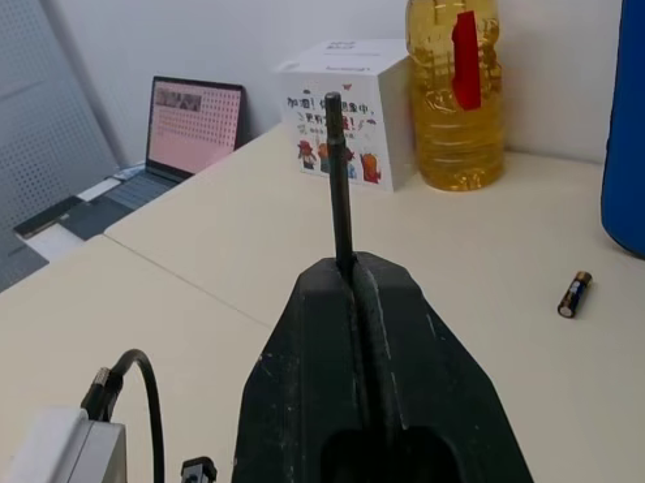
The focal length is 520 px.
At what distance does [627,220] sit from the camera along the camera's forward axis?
0.419 meters

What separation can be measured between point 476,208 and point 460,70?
0.139m

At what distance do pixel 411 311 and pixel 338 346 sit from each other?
12 millimetres

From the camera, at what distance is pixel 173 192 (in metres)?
0.701

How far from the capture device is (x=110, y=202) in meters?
0.989

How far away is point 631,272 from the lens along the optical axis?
1.405ft

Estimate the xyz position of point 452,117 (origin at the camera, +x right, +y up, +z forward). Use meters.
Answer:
(0.131, 0.124, 0.514)

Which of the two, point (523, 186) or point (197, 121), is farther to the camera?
point (197, 121)

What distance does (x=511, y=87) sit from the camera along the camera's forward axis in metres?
0.566

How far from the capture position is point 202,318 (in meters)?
0.481

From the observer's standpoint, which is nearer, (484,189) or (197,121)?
(484,189)

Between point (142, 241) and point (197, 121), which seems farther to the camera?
point (197, 121)

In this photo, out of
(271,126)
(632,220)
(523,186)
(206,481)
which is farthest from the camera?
(271,126)

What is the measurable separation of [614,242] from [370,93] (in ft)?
0.878

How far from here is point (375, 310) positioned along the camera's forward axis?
0.075 metres

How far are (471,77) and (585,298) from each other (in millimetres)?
227

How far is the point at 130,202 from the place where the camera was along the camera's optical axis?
972 millimetres

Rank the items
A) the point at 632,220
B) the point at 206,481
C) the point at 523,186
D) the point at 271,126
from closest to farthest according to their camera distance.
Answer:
1. the point at 206,481
2. the point at 632,220
3. the point at 523,186
4. the point at 271,126

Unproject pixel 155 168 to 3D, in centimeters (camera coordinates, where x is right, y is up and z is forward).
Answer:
(-35.1, 15.4, 105.4)

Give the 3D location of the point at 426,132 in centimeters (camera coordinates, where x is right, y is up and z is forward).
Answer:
(11.0, 11.6, 54.1)

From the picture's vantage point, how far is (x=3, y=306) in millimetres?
571

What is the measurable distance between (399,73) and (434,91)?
4.8 centimetres

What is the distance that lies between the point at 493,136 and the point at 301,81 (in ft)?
0.725
